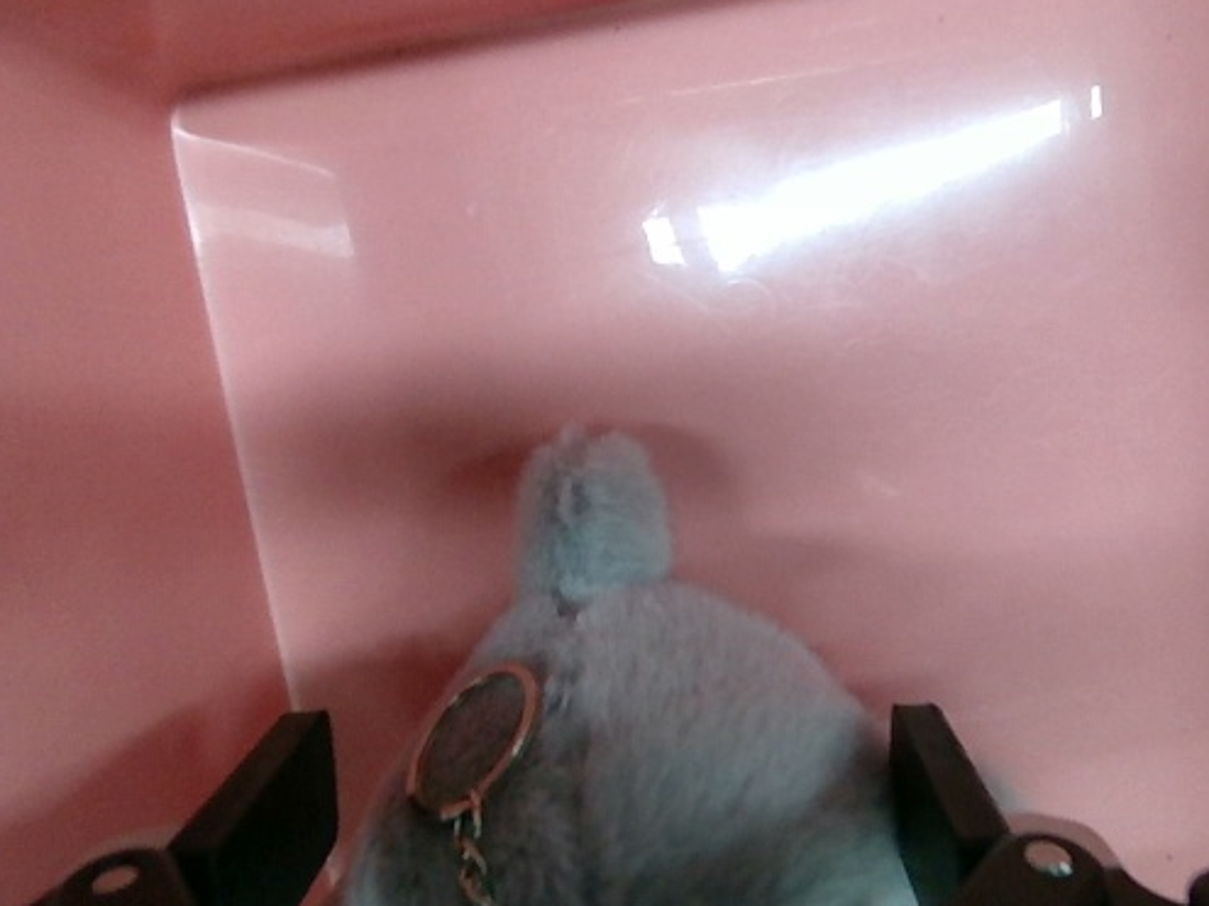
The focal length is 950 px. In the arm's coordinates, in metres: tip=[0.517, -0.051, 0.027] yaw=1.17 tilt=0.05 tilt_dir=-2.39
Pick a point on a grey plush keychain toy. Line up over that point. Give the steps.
Grey plush keychain toy: at (619, 772)
Spot straight below the gripper: (612, 726)
Offset right in the image: about 0.003 m
Offset up in the image: about 0.005 m, ignoring height (the point only appears below the landing spot because of the viewpoint)
Image right, in the arm's axes = (cos(yaw), sin(yaw)) = (cos(1.17), sin(1.17)) = (0.390, 0.921)
Image up, in the arm's axes = (-sin(yaw), cos(yaw)) = (-0.921, 0.390)
Move = offset right * image right + offset up * image up = 0.003 * (0.390, 0.921) + 0.005 * (-0.921, 0.390) = (-0.003, 0.005) m
Goal = tip + move = (0.517, -0.051) + (-0.003, 0.005) = (0.514, -0.046) m
Length of the move = sqrt((-0.003)^2 + 0.005^2) = 0.006 m
Lined up before moving (within 0.02 m)? 0.006 < 0.02, so yes
